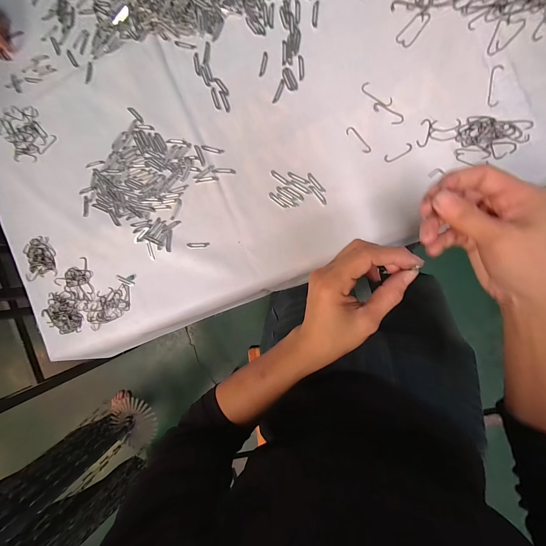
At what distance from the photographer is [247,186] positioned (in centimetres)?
37.2

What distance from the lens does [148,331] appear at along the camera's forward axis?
424 millimetres

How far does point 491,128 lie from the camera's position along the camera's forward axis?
0.308 m

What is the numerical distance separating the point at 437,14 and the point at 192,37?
31.6 centimetres

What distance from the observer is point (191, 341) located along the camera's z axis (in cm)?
128.8

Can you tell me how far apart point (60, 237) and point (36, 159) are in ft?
0.439

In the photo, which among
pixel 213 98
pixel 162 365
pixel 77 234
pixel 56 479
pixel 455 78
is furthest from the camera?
pixel 162 365

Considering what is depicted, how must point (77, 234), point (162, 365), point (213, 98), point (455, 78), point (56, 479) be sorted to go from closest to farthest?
point (455, 78) < point (213, 98) < point (77, 234) < point (56, 479) < point (162, 365)

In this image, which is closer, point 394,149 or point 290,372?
point 290,372

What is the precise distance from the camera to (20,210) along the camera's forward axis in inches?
17.36

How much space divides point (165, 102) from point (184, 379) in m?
1.237

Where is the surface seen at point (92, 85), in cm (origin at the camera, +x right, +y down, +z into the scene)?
(-27.4, -28.6, 39.5)

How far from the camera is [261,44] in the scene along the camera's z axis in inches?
13.85

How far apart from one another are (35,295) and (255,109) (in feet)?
1.583

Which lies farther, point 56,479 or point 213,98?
point 56,479

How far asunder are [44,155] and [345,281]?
1.706 feet

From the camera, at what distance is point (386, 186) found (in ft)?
1.109

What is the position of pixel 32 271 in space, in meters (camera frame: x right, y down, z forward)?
(-0.409, -0.003, 0.441)

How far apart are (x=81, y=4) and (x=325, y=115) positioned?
404mm

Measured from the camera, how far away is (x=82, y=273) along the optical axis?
43.3cm

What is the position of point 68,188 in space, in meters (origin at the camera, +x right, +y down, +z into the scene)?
(-0.329, -0.135, 0.418)

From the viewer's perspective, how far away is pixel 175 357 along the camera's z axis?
1.292 m

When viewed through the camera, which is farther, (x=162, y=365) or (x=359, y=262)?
(x=162, y=365)
